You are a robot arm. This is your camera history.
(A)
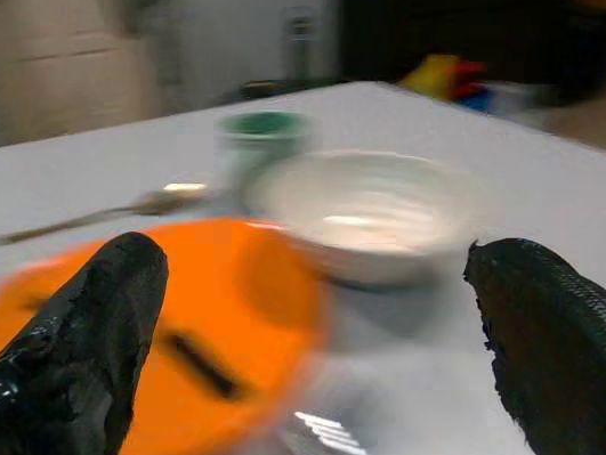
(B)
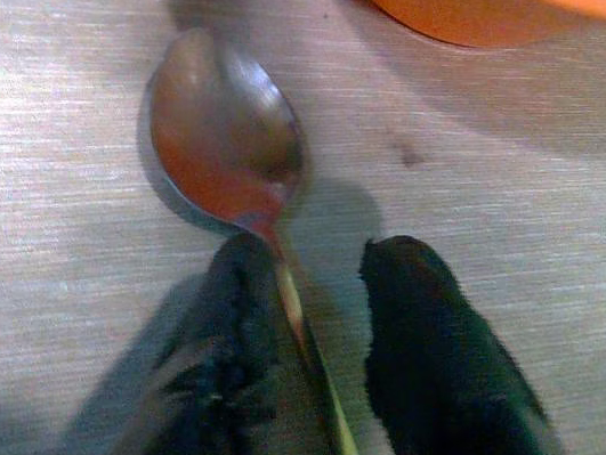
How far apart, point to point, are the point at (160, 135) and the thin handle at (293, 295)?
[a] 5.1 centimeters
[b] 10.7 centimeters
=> [a]
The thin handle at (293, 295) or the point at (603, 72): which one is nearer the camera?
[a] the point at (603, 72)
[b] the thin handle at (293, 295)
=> [b]
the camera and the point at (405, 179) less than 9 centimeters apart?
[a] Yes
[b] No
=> [b]
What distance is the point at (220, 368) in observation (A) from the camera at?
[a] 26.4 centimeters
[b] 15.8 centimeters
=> [a]
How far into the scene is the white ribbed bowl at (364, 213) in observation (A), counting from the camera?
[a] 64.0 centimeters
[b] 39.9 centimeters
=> [b]
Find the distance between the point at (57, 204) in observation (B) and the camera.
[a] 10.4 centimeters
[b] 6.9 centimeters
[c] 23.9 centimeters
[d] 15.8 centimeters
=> [a]
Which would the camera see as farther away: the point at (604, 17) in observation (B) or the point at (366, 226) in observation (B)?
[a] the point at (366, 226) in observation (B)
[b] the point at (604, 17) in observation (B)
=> [a]
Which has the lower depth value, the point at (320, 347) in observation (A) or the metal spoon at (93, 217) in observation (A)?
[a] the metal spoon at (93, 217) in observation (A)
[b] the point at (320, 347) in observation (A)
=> [b]
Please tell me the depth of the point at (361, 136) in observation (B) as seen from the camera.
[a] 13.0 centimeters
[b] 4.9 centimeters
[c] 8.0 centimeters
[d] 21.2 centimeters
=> [a]
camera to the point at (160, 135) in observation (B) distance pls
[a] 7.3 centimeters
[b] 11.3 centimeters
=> [b]
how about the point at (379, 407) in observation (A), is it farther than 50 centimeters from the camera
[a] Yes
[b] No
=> [b]
